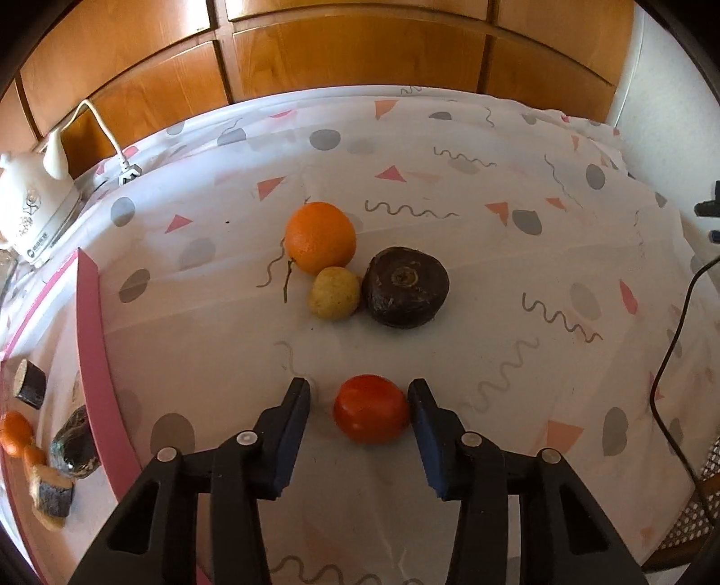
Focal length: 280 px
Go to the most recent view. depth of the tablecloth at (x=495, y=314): 14.5cm
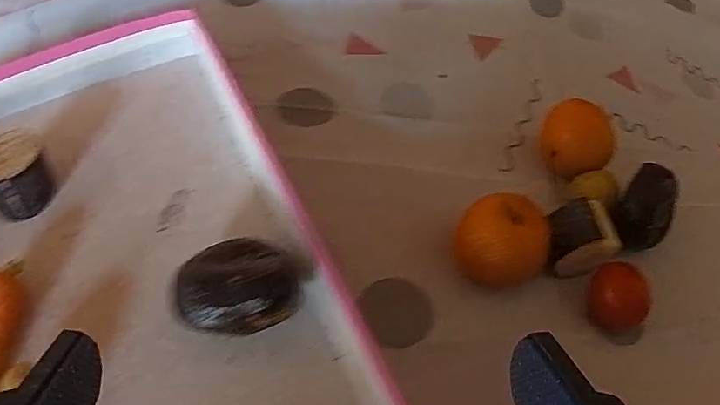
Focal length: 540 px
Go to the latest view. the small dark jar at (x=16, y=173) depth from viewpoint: 21.2cm
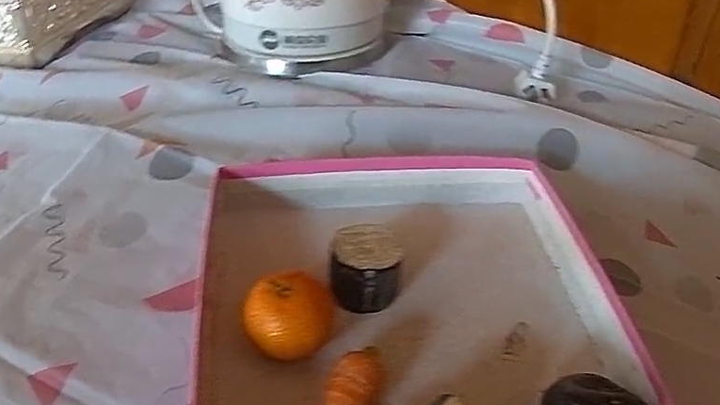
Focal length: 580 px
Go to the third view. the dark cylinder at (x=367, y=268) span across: 3.5cm
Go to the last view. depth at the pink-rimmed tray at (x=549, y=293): 29.7cm
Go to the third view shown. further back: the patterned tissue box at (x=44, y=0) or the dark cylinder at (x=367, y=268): The patterned tissue box
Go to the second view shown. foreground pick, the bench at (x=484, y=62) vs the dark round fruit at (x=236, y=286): The dark round fruit
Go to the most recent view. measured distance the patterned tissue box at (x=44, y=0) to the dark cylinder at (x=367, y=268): 46.1cm
